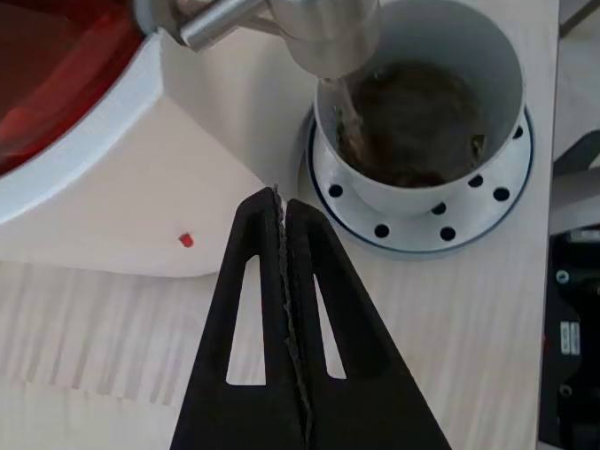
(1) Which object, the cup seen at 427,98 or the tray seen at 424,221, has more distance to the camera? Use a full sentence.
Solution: Between the cup seen at 427,98 and the tray seen at 424,221, the one lying at greater depth is the tray.
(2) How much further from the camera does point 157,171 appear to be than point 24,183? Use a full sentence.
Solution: Along the optical axis, point 157,171 is offset behind point 24,183 by 32 mm.
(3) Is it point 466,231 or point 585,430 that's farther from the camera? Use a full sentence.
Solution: Of point 466,231 and point 585,430, the camera is farther from point 585,430.
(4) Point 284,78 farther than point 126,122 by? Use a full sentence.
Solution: How much farther point 284,78 is than point 126,122 from the camera: 141 mm.
